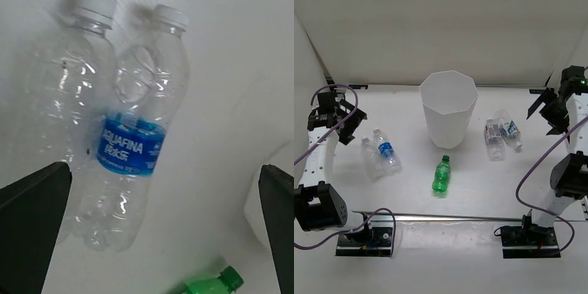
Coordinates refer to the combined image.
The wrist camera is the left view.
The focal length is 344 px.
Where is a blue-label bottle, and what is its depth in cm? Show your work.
Location: (131, 156)
Endpoints: (105, 120), (164, 137)
Size in the image = √((164 − 105)² + (137 − 120)²) = 61 px
True size ≈ 5.4 cm
Depth = focal length × true size / size in the image = 344 × 5.4 / 61 = 30.5 cm
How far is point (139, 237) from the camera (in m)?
0.404
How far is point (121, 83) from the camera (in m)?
0.331
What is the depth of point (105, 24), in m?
0.267
